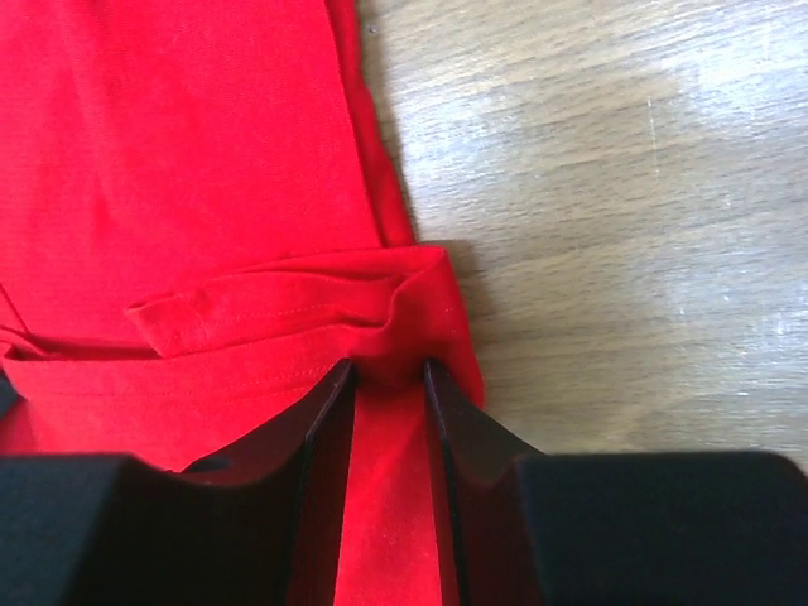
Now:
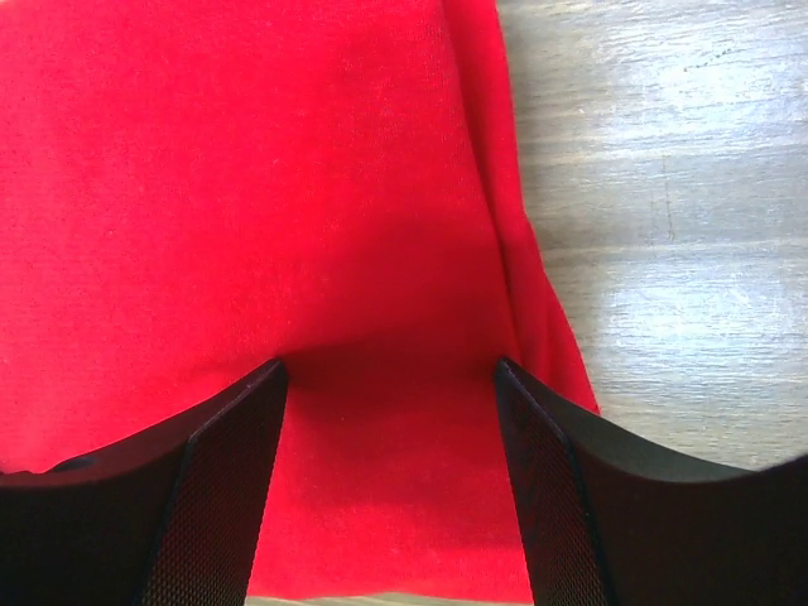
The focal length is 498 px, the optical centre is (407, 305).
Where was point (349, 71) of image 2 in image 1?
out of view
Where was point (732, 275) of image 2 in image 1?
out of view
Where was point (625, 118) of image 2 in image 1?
out of view
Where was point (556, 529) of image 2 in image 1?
on the gripper
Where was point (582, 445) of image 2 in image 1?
on the gripper
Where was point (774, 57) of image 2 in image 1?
out of view
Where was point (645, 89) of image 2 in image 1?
out of view
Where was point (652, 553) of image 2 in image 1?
on the gripper
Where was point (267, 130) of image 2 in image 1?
out of view
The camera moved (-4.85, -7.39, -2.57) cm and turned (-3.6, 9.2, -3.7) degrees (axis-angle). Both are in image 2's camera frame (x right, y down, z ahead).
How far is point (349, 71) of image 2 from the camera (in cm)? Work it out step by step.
In image 1: out of view, so can't triangulate
Depth by eye ≈ 12.4 cm
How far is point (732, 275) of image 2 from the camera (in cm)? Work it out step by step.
In image 1: out of view, so can't triangulate
Depth by eye ≈ 13.3 cm
